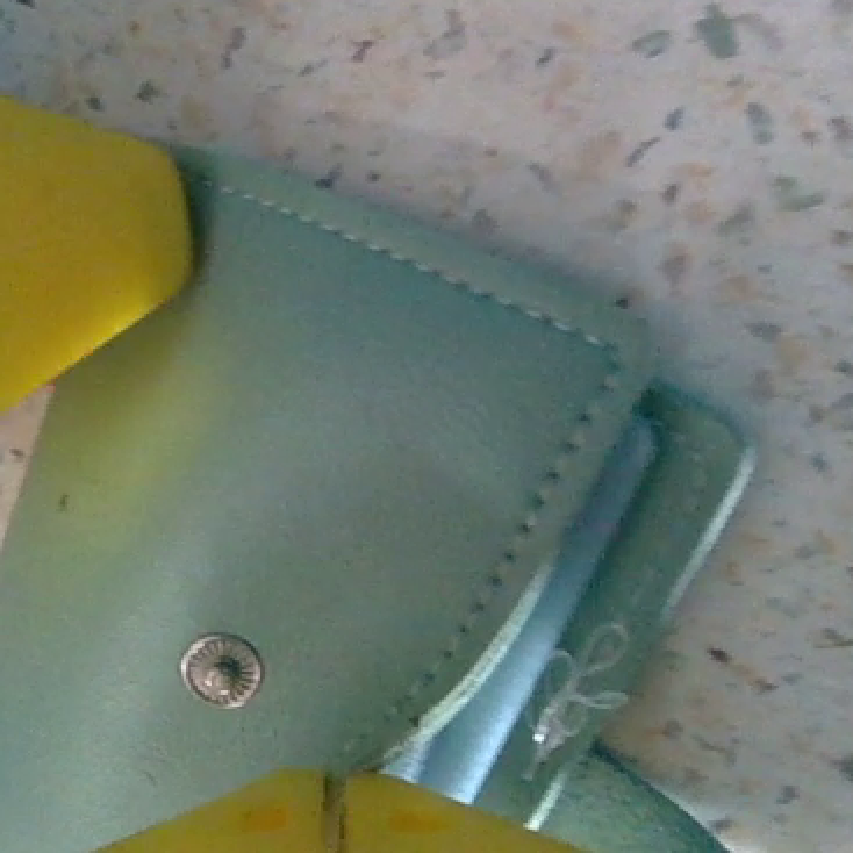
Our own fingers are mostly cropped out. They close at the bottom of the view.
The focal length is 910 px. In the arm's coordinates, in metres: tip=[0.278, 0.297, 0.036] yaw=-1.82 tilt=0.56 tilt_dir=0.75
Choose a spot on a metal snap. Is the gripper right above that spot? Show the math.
Metal snap: at (219, 665)
Spot straight below the gripper: (424, 720)
Error right in the image: about -0.015 m
Error up in the image: about 0.013 m
Image right, in the arm's axes = (cos(yaw), sin(yaw)) = (cos(-1.82), sin(-1.82)) = (-0.247, -0.969)
Image up, in the arm's axes = (-sin(yaw), cos(yaw)) = (0.969, -0.247)
Move = error right * image right + error up * image up = -0.015 * (-0.247, -0.969) + 0.013 * (0.969, -0.247) = (0.016, 0.011) m
New position = tip + move = (0.278, 0.297) + (0.016, 0.011) = (0.294, 0.308) m
Distance to move = sqrt(0.016^2 + 0.011^2) = 0.019 m
Lined up (within 0.02 m)? 0.019 < 0.02, so yes
